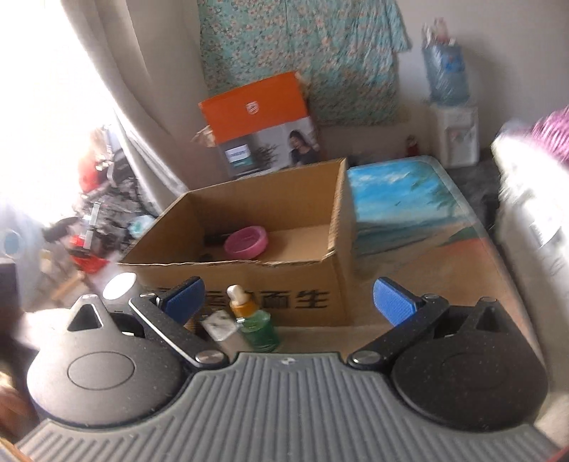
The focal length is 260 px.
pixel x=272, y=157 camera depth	1.2 m
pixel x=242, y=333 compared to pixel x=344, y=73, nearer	Pixel x=242, y=333
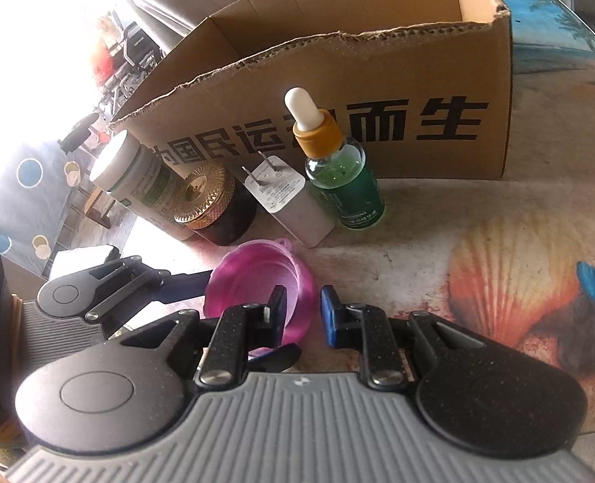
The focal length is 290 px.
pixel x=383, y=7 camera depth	0.2 m
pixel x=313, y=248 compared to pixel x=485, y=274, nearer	Pixel x=485, y=274
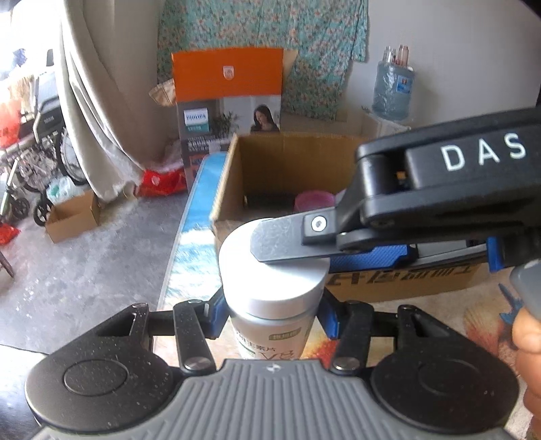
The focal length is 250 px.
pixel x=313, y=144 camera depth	0.4 m
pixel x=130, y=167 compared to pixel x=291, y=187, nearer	Pixel x=291, y=187
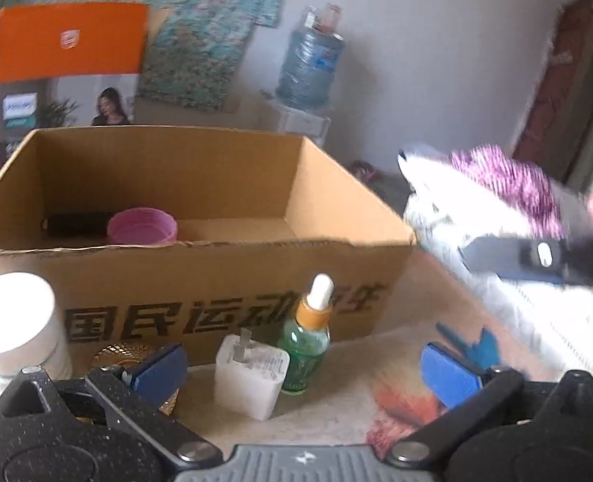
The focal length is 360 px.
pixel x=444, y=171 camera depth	0.7 m
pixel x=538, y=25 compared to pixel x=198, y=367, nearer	Pixel x=198, y=367
